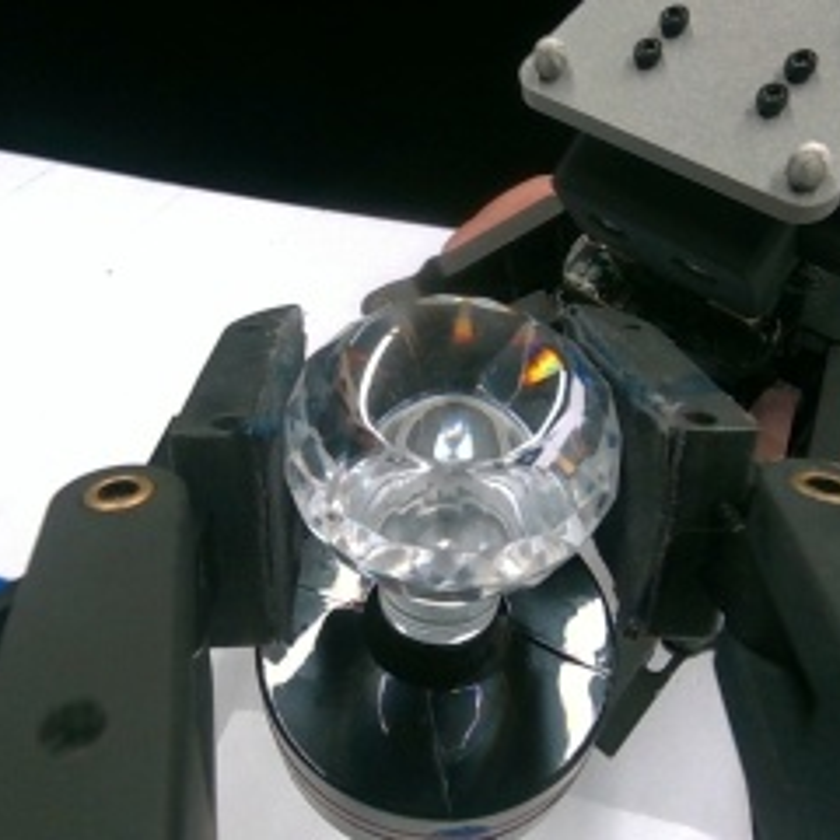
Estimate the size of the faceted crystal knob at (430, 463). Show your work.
True size ≈ 3.8 cm
Edge pixels: (332, 544), (574, 347)
Size in the image = √((574 - 332)² + (544 - 347)²) = 312 px
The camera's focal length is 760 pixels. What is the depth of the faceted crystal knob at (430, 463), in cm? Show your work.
Distance = focal length · true size / size in the image = 760 · 3.8 / 312 = 9.3 cm
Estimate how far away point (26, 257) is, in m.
0.438
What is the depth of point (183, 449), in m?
0.080
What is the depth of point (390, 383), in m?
0.098
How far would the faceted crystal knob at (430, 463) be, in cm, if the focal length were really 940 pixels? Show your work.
Distance = focal length · true size / size in the image = 940 · 3.8 / 312 = 11.4 cm
